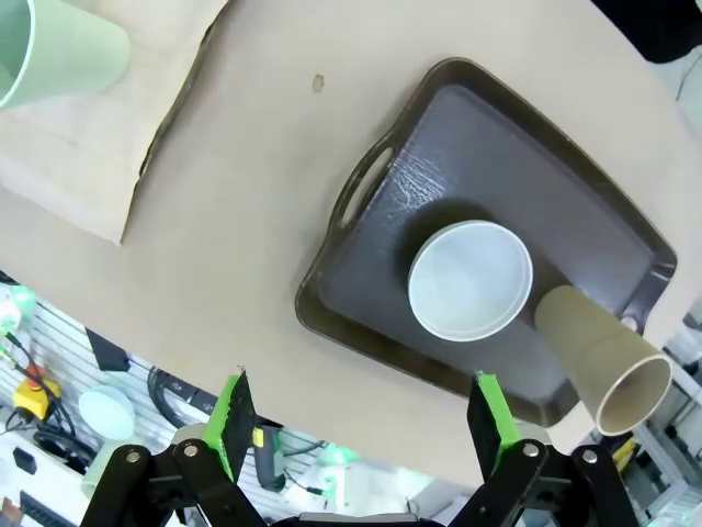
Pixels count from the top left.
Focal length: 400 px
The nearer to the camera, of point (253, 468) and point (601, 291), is point (601, 291).
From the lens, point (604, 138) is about 13.4 inches away.
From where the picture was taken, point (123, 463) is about 3.2 inches away.
